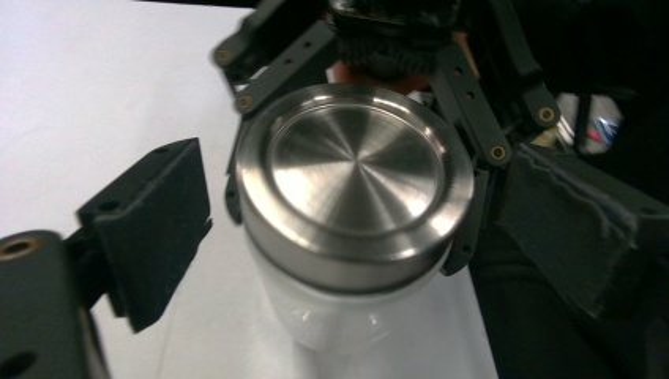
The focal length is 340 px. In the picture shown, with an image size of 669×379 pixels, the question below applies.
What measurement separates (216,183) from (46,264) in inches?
9.04

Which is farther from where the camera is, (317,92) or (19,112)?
(19,112)

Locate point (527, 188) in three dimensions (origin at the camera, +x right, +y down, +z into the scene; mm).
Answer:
(47, 0, 83)

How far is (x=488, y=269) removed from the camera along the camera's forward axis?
25.1 centimetres

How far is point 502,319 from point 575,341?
0.151ft

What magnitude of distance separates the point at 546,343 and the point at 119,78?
1.445 feet

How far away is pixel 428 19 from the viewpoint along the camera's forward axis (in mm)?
129

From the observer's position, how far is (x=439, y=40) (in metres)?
0.135

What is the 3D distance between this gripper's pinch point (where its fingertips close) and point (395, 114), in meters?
0.029

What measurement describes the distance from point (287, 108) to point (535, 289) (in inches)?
8.83

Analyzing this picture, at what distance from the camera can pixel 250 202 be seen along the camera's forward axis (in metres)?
0.097

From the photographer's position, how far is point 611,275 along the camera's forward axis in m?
0.062

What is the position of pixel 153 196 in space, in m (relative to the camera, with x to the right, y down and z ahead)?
(-0.039, 0.001, 0.073)

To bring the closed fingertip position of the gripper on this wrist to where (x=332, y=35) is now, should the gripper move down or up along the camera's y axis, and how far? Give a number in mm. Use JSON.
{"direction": "up", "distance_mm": 56}

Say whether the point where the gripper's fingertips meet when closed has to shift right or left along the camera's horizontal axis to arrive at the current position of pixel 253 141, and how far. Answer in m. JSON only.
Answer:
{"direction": "left", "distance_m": 0.030}

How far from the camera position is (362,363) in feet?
0.682

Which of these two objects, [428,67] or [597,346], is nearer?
[428,67]

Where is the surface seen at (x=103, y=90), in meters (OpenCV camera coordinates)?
(-0.232, -0.099, 0.340)

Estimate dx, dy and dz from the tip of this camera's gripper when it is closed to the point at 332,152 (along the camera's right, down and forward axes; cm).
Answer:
(-0.6, -0.7, 0.1)

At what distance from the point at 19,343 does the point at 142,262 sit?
26mm

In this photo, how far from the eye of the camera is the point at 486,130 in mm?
128

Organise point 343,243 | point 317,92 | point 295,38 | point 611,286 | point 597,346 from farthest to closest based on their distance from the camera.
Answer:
point 597,346 → point 295,38 → point 317,92 → point 343,243 → point 611,286

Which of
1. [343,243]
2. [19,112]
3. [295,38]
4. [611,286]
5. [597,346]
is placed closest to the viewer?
[611,286]

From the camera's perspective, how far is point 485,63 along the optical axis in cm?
14.3

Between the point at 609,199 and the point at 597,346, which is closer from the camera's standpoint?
the point at 609,199

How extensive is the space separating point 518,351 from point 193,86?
0.364 metres

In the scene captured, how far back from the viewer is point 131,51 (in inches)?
15.02
